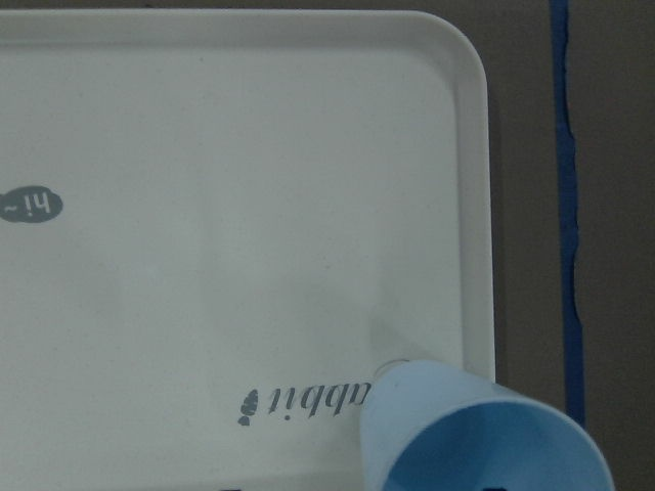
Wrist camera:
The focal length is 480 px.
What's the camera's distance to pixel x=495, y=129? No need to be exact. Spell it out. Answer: nine inches
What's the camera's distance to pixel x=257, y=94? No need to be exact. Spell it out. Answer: nine inches
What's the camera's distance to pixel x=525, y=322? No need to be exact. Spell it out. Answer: nine inches
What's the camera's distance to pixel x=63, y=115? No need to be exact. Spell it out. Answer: eight inches
